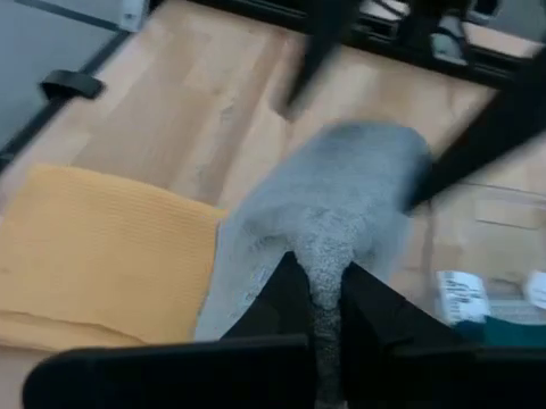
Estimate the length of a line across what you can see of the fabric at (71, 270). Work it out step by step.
Real span ≈ 13.7 cm
Edges: (54, 348), (94, 173)
Span in pixels = √((94 - 54)² + (348 - 173)²) = 180 px
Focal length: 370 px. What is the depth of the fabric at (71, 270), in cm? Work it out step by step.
Depth = focal length · real span / span in pixels = 370 · 13.7 / 180 = 28.2 cm
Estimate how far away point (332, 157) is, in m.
0.116
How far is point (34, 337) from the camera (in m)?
0.234
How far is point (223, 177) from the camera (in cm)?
36.2
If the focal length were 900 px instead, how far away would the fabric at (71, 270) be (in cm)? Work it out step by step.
Depth = focal length · real span / span in pixels = 900 · 13.7 / 180 = 68.5 cm
